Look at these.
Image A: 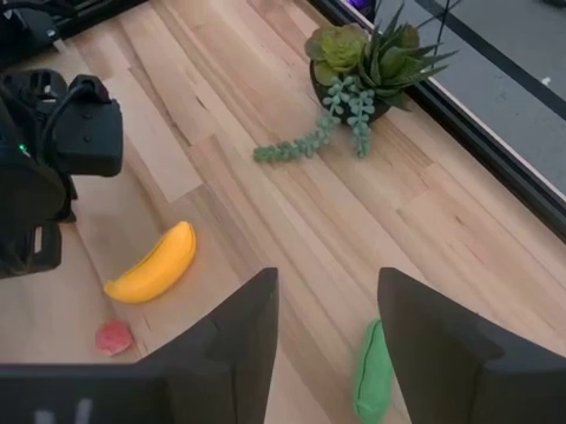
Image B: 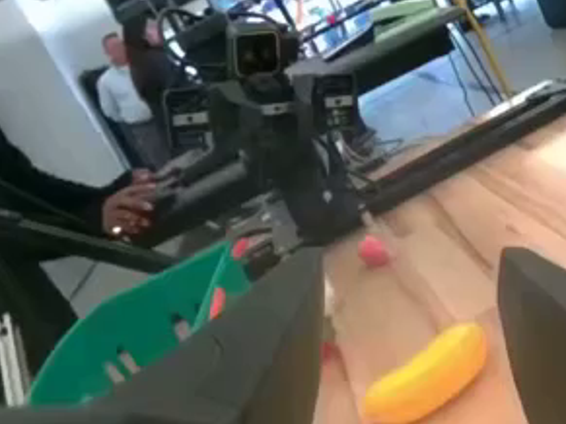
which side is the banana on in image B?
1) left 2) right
2) right

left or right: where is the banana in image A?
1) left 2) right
1) left

